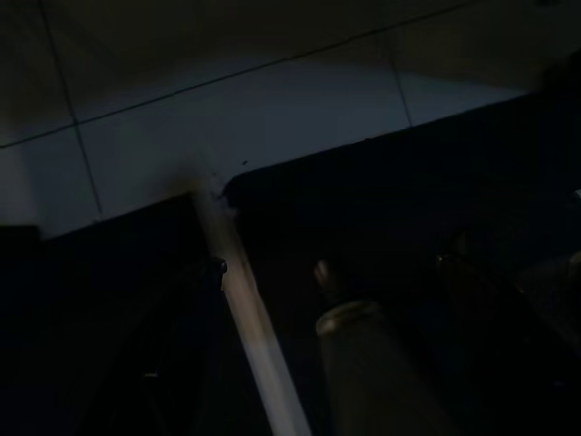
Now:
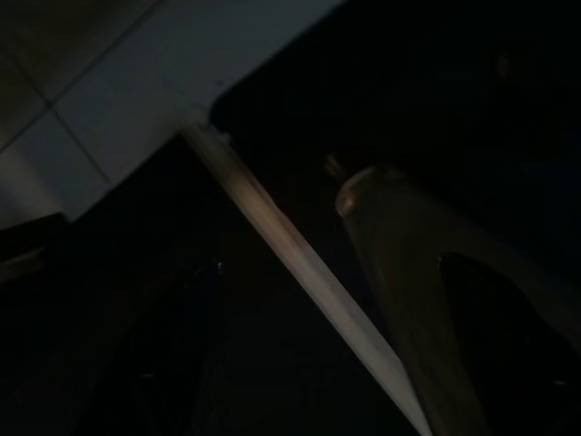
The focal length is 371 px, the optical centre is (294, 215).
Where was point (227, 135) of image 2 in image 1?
[234, 211]
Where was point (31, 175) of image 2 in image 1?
[23, 180]
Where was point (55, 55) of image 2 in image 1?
[105, 87]
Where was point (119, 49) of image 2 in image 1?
[166, 103]
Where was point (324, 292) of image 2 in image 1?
[274, 393]
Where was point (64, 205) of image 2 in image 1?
[42, 220]
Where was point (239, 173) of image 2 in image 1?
[232, 249]
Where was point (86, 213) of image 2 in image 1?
[62, 236]
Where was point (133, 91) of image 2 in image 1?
[163, 142]
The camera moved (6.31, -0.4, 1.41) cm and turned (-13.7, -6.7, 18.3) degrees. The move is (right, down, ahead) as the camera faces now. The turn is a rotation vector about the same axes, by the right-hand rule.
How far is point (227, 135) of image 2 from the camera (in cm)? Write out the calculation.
Same point in image 1: (234, 211)
Lens distortion: small
Corrected for the turn = (234, 211) rotated by (13.7, 6.7, -18.3) degrees = (264, 135)
Disparity in x = 264 - 227 = 37 px
Pixels from centre = 264 - 294 = -30 px
Depth = (focal length × move right - pixels from centre × move ahead) / disparity = (371 × 6.31 - (-30) × 1.41) / 37 = (2341.01 - (-42.3)) / 37 = 2383.31 / 37 = 64.4 cm
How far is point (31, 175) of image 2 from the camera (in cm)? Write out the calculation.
Same point in image 1: (23, 180)
Lens distortion: small
Corrected for the turn = (23, 180) rotated by (13.7, 6.7, -18.3) degrees = (68, 172)
Disparity in x = 68 - 31 = 37 px
Pixels from centre = 68 - 294 = -226 px
Depth = (focal length × move right - pixels from centre × move ahead) / disparity = (371 × 6.31 - (-226) × 1.41) / 37 = (2341.01 - (-318.66)) / 37 = 2659.67 / 37 = 71.9 cm
